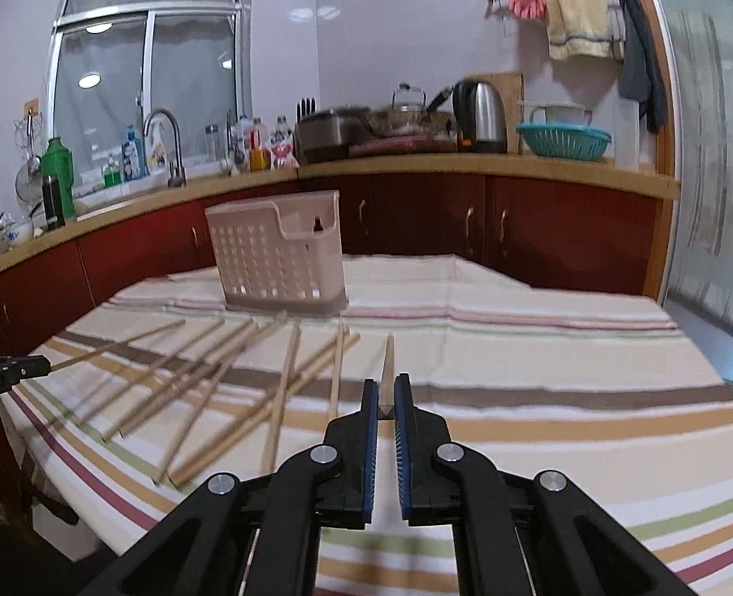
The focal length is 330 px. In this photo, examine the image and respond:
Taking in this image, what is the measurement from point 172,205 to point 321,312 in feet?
2.420

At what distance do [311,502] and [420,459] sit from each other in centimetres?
3.1

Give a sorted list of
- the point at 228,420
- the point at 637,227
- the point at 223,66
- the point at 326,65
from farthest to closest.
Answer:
the point at 326,65 → the point at 223,66 → the point at 637,227 → the point at 228,420

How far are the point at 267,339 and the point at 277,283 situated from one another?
0.243ft

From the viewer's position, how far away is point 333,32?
1.449m

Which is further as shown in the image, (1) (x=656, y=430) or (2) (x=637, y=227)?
(2) (x=637, y=227)

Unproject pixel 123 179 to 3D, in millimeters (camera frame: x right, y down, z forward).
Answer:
(-1084, -532, 1108)

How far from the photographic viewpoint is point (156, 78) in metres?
1.166

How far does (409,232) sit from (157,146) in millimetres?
1273

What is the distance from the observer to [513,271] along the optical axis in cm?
68.4

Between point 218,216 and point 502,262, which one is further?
point 502,262

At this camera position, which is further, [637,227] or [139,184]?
[139,184]

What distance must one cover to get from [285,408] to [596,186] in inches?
24.66

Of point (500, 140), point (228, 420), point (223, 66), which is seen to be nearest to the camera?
point (228, 420)

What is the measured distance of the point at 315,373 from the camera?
0.301 m

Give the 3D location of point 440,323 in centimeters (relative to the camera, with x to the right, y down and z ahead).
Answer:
(8.3, 2.8, 36.5)

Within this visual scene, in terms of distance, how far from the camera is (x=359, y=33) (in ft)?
4.406

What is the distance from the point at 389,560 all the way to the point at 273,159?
144.1 centimetres

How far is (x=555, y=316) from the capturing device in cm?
35.6

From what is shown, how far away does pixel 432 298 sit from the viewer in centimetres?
42.8

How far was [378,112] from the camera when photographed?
3.286 ft

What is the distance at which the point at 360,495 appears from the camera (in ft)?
0.227

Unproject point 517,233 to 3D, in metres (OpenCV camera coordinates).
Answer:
(0.321, -0.140, 0.649)
